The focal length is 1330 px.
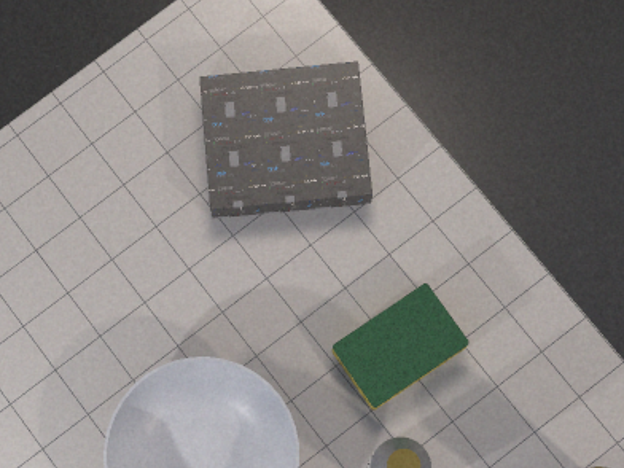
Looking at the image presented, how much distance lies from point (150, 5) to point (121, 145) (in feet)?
3.482

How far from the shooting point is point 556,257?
230.5 cm

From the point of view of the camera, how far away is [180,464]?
1.320m

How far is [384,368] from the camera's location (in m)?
1.314

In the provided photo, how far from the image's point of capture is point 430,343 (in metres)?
1.320

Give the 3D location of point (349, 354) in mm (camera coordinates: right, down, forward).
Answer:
(37, 119, 1317)

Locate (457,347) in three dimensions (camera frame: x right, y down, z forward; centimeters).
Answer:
(14.3, 11.2, 131.9)

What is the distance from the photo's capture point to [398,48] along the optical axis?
2390 mm

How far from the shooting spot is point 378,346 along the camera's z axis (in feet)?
4.327

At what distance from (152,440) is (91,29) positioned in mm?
1242

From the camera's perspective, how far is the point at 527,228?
2.316 m

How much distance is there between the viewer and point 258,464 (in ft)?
4.323

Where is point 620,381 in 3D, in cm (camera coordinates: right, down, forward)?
(30.5, 14.7, 134.6)

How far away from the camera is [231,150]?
136.0 centimetres
